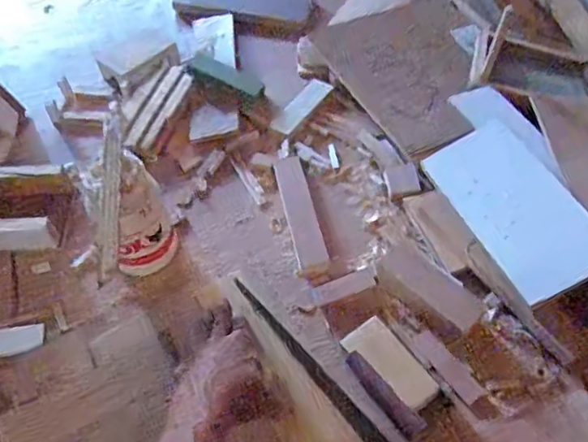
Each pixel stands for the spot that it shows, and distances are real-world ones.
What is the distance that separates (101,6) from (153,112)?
1.233 ft

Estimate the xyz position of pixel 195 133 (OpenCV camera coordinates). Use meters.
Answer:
(-0.141, -0.125, 0.773)

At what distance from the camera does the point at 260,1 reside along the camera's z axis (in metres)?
1.011

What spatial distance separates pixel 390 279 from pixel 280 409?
0.644ft

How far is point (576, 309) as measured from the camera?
56.1 cm

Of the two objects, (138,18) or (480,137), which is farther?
(138,18)

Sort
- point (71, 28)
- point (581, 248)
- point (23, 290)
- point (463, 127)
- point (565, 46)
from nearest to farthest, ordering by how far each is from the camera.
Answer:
point (581, 248), point (23, 290), point (463, 127), point (565, 46), point (71, 28)

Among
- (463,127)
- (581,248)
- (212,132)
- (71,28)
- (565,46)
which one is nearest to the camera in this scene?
(581,248)

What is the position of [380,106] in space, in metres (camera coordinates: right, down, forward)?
(0.125, -0.165, 0.779)

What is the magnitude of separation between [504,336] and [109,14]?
878 millimetres

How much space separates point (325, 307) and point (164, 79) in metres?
0.442

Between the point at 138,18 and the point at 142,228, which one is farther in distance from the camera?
the point at 138,18

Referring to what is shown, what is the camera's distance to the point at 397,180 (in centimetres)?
71.2

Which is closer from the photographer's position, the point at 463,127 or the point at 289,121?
the point at 463,127

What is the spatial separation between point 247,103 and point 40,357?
43.1 cm

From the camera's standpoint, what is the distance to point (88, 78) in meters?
0.854

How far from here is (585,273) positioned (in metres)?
0.550

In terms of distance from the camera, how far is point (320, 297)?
0.621 metres

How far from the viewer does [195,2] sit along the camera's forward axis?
1.006 m

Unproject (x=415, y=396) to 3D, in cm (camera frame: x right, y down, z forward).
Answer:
(12.1, 17.4, 53.6)

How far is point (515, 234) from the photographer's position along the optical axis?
597 mm

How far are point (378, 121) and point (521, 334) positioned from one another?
0.348 metres

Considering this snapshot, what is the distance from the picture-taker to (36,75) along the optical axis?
2.888 ft
